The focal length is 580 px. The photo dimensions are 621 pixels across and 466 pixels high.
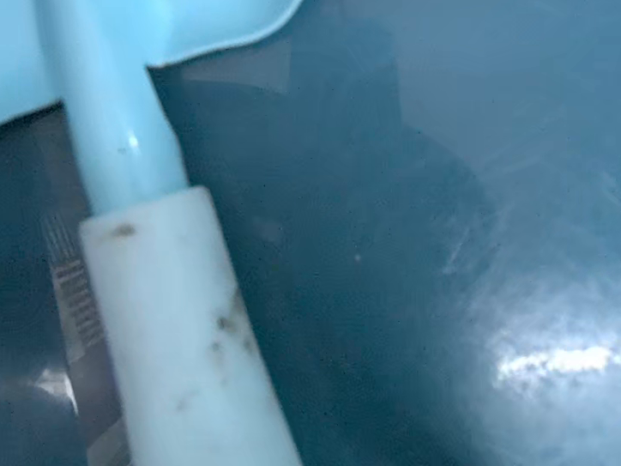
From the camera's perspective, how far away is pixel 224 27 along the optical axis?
0.078 metres

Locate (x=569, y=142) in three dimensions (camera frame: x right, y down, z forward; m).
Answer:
(0.038, -0.013, 0.081)

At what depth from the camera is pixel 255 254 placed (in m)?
0.089

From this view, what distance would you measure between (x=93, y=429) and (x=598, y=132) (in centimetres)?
9.0

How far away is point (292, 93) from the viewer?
0.265ft

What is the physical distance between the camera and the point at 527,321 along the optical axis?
91 millimetres

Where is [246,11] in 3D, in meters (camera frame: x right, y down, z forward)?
(-0.009, -0.029, 0.077)

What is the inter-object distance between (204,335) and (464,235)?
4.1 centimetres

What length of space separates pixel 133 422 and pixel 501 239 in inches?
2.21

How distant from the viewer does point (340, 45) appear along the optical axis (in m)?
0.078

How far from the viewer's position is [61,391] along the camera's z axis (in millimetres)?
97

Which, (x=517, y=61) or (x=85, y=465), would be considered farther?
(x=85, y=465)

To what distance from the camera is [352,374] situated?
95 millimetres

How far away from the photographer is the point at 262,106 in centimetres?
8.2

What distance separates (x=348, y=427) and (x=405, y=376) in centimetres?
1.3

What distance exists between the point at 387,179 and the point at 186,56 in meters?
0.032

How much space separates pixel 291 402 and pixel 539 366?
0.041 metres

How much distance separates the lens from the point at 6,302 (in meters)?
0.093

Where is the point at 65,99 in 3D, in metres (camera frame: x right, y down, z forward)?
(-0.031, -0.016, 0.075)

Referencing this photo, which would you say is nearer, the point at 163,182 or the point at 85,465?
the point at 163,182
